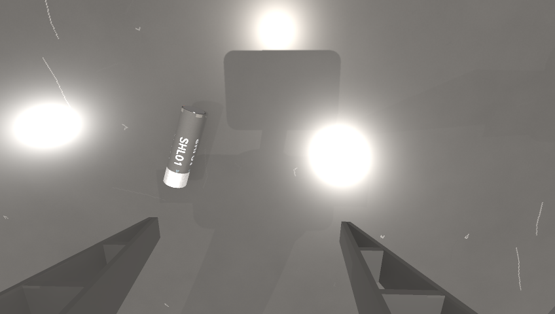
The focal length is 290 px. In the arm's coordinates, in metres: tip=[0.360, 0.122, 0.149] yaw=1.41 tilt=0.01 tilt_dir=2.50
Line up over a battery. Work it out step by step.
Battery: pixel (184, 146)
Spot straight below the gripper: (262, 155)
Offset right in the image ≈ -0.045 m
Offset up in the image ≈ 0.010 m
Image right, in the arm's axes = (cos(yaw), sin(yaw)) = (cos(1.41), sin(1.41)) = (0.160, 0.987)
Image up, in the arm's axes = (-sin(yaw), cos(yaw)) = (-0.987, 0.160)
Move = offset right × image right + offset up × image up = -0.045 × (0.160, 0.987) + 0.010 × (-0.987, 0.160) = (-0.017, -0.043) m
Goal = tip + move = (0.360, 0.122) + (-0.017, -0.043) = (0.343, 0.079) m
Distance to move = √((-0.017)² + (-0.043)²) = 0.046 m
Already lined up (within 0.02 m)? 0.046 ≥ 0.02, so no
